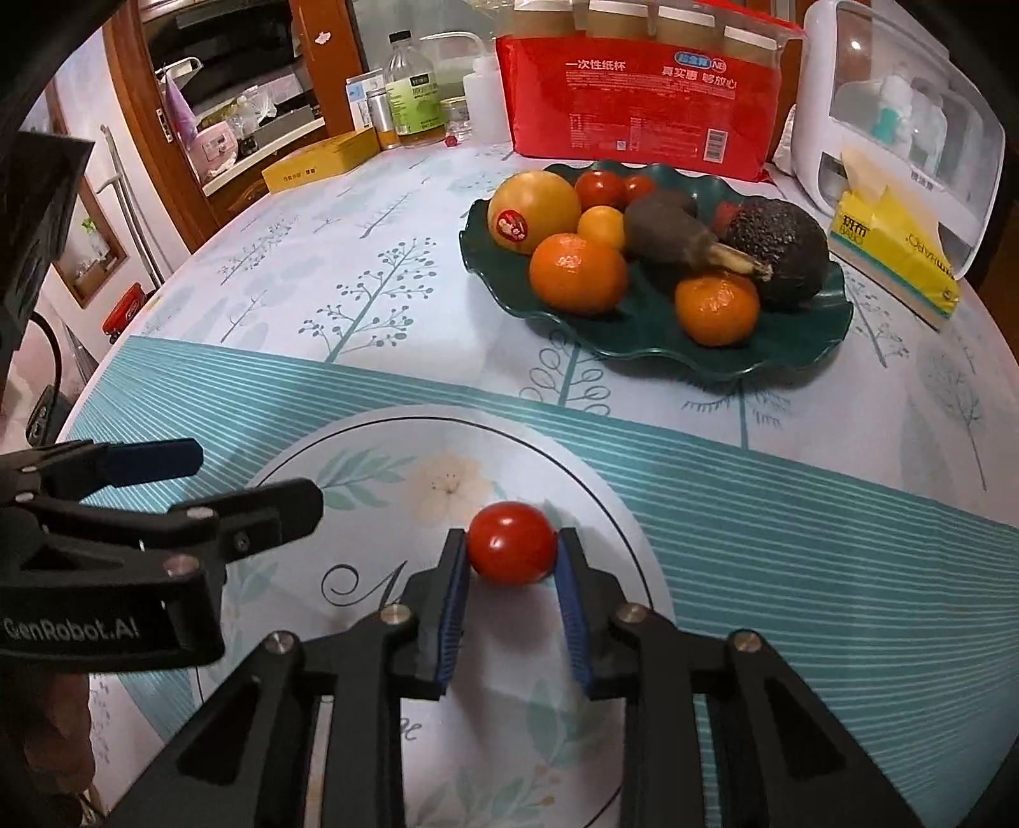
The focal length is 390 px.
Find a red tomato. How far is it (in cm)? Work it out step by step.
Position in the image: (511, 541)
Edges: (467, 543), (556, 543)
Apparent span = 556 - 467 = 89 px
True span ~ 2.7 cm
Depth = focal length * true span / apparent span = 390 * 2.7 / 89 = 11.8 cm
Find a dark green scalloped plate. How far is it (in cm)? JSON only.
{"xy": [642, 326], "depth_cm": 17.0}
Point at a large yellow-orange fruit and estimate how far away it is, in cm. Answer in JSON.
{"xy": [535, 205], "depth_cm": 18.2}
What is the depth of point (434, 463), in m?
0.15
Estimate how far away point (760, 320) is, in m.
0.17
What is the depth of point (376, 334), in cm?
19.9
